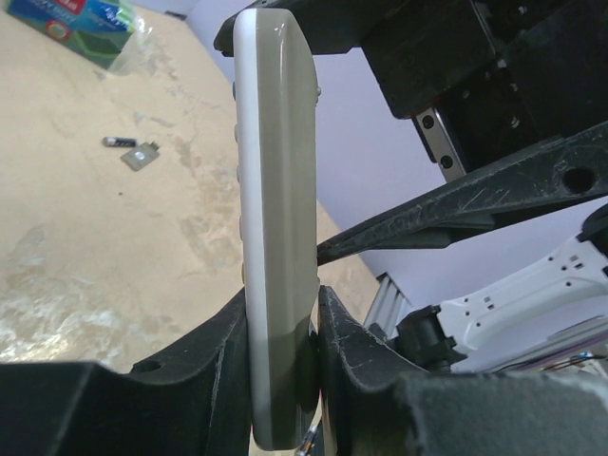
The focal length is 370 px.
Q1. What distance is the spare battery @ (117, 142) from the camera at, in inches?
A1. 17.2in

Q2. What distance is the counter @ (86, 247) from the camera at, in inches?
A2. 13.4in

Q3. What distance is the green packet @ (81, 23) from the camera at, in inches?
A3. 17.6in

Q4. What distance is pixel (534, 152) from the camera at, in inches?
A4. 4.3in

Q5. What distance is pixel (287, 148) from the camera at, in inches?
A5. 3.8in

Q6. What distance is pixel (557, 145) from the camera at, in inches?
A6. 4.2in

